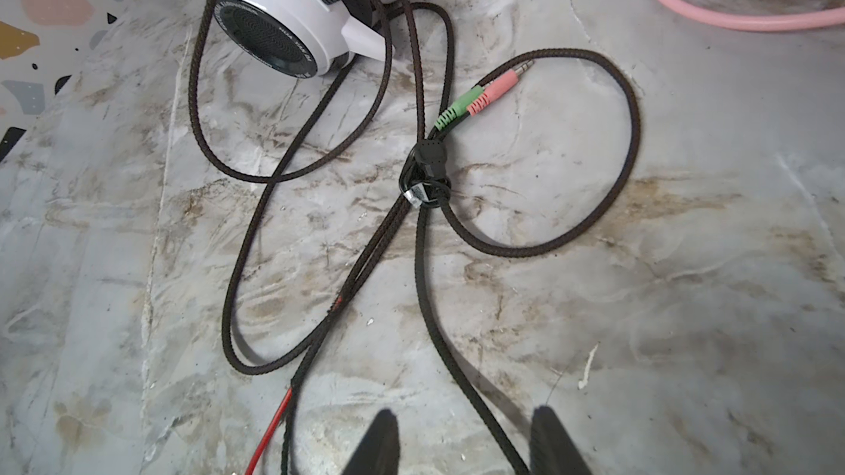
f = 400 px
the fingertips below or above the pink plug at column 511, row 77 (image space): below
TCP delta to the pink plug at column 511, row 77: right: 0.030 m / up: 0.042 m / forward: 0.174 m
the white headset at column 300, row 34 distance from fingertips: 0.218 m
